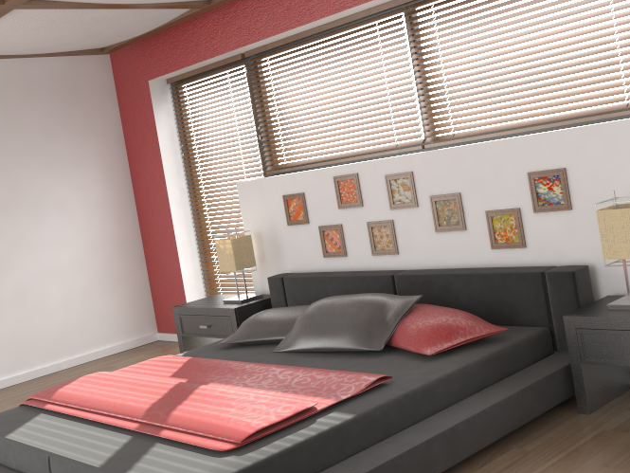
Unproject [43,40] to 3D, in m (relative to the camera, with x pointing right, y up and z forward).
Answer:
(-1.76, 1.27, 5.30)

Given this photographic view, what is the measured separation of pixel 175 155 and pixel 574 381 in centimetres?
391

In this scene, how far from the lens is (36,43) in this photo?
5359 millimetres

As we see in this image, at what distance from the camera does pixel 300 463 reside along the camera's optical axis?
2891 mm

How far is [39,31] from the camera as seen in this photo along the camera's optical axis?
5086 mm

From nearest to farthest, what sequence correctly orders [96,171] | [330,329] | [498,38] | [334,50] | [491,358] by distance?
[491,358]
[330,329]
[498,38]
[334,50]
[96,171]

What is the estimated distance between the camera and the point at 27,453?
3.37 metres

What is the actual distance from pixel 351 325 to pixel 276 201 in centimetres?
163

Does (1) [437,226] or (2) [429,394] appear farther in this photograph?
(1) [437,226]

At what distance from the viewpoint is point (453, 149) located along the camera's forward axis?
444 centimetres

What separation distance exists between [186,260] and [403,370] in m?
3.36

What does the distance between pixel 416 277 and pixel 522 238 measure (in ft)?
2.00

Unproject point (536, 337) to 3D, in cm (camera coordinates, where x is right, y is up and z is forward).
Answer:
(100, -46, 391)

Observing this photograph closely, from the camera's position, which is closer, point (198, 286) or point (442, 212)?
point (442, 212)

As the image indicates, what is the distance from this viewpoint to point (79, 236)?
21.6 feet

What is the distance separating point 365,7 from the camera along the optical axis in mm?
4933

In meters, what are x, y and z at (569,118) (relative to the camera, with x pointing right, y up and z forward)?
(1.28, 0.59, 4.28)

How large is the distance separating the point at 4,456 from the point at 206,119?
11.0ft

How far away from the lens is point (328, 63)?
534 centimetres

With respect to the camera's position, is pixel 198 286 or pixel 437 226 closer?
pixel 437 226

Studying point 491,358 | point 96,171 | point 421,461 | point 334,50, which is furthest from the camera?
point 96,171

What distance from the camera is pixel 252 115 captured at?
5975 mm

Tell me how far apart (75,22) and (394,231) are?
7.63 feet
